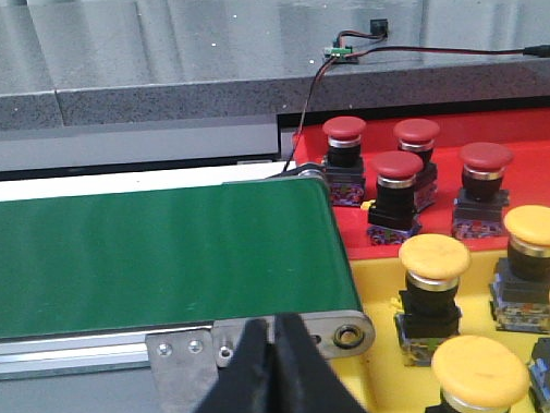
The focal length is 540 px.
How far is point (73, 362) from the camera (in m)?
0.27
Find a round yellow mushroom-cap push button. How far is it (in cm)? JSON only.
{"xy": [481, 376], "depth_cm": 22.2}
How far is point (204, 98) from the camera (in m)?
0.54
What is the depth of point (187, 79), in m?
0.55
